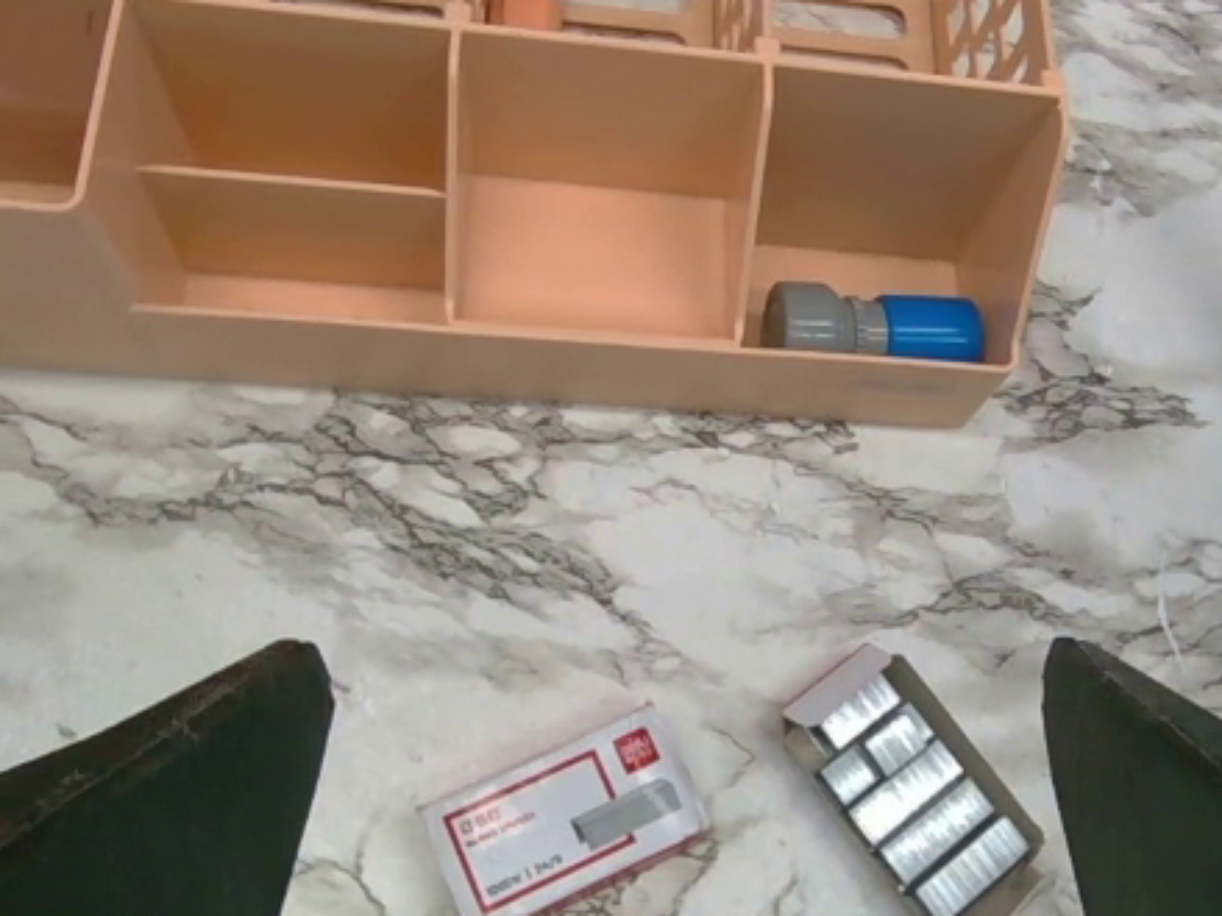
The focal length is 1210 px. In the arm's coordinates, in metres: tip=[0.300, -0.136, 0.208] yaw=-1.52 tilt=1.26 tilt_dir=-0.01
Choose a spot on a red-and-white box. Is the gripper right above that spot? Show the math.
Red-and-white box: at (544, 833)
Where the gripper would land: (583, 840)
Error right in the image ≈ -0.010 m
Error up in the image ≈ 0.002 m
Image right, in the arm's axes = (cos(yaw), sin(yaw)) = (cos(-1.52), sin(-1.52)) = (0.051, -0.999)
Image up, in the arm's axes = (-sin(yaw), cos(yaw)) = (0.999, 0.051)
Move = error right * image right + error up * image up = -0.010 * (0.051, -0.999) + 0.002 * (0.999, 0.051) = (0.001, 0.010) m
Goal = tip + move = (0.300, -0.136) + (0.001, 0.010) = (0.301, -0.126) m
Length of the move = sqrt(0.001^2 + 0.010^2) = 0.010 m
Lined up (within 0.02 m)? 0.010 < 0.02, so yes
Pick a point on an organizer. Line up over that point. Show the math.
Organizer: at (4, 62)
Where the gripper would land: (583, 840)
Error right in the image ≈ -0.164 m
Error up in the image ≈ 0.191 m
Image right, in the arm's axes = (cos(yaw), sin(yaw)) = (cos(-1.52), sin(-1.52)) = (0.051, -0.999)
Image up, in the arm's axes = (-sin(yaw), cos(yaw)) = (0.999, 0.051)
Move = error right * image right + error up * image up = -0.164 * (0.051, -0.999) + 0.191 * (0.999, 0.051) = (0.182, 0.174) m
Goal = tip + move = (0.300, -0.136) + (0.182, 0.174) = (0.482, 0.038) m
Length of the move = sqrt(0.182^2 + 0.174^2) = 0.252 m
Lined up to begin with (within 0.02 m)? 0.252 >= 0.02, so no
